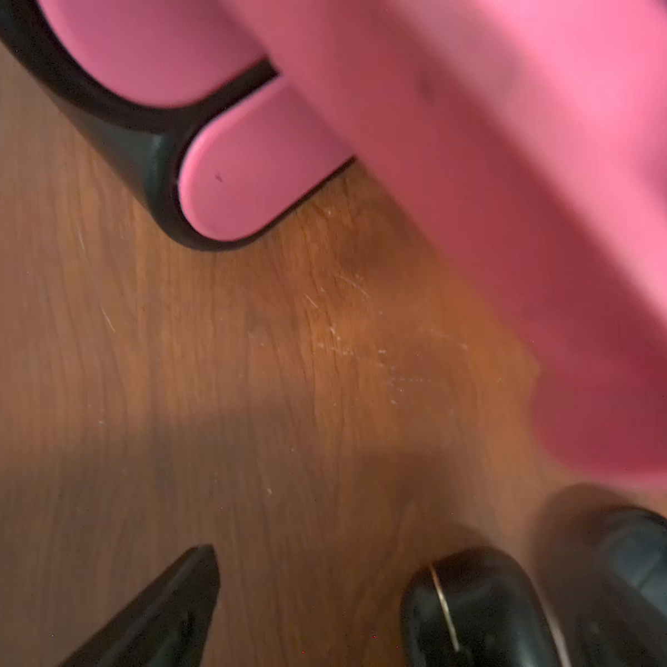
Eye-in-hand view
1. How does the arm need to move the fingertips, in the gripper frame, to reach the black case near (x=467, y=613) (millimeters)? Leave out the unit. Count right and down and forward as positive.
(+24, +35, +6)
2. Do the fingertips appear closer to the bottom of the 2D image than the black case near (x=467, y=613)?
no
